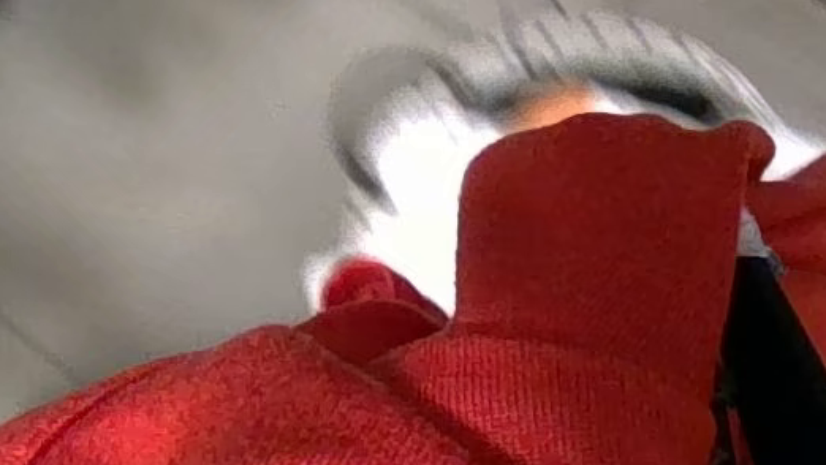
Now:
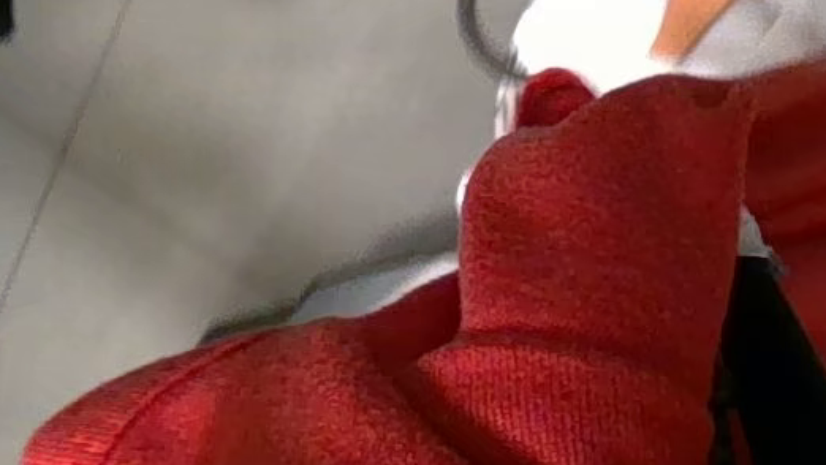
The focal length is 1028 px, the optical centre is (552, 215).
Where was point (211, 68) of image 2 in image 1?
[76, 182]
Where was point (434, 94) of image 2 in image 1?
[289, 222]
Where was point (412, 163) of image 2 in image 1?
[260, 283]
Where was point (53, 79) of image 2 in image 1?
out of view
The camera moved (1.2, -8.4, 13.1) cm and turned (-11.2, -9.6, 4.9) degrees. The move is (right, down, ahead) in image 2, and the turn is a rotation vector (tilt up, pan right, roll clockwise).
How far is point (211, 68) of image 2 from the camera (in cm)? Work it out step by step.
Match in image 1: (76, 182)
Lens distortion: small
Corrected for the turn = (76, 182) rotated by (11.2, 9.6, -4.9) degrees = (255, 18)
Disparity in y = 18 - 68 = -50 px
Pixels from centre = 18 - 215 = -197 px
Depth = (focal length × move down - pixels from centre × move ahead) / disparity = (1028 × (-8.4) - (-197) × 13.1) / (-50) = (-8635.2 - (-2580.7)) / (-50) = -6054.5 / (-50) = 121.1 cm
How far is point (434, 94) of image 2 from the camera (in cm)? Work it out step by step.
Match in image 1: (289, 222)
Lens distortion: small
Corrected for the turn = (289, 222) rotated by (11.2, 9.6, -4.9) degrees = (457, 36)
Disparity in y = 36 - 94 = -58 px
Pixels from centre = 36 - 215 = -179 px
Depth = (focal length × move down - pixels from centre × move ahead) / disparity = (1028 × (-8.4) - (-179) × 13.1) / (-58) = (-8635.2 - (-2344.9)) / (-58) = -6290.3 / (-58) = 108.5 cm
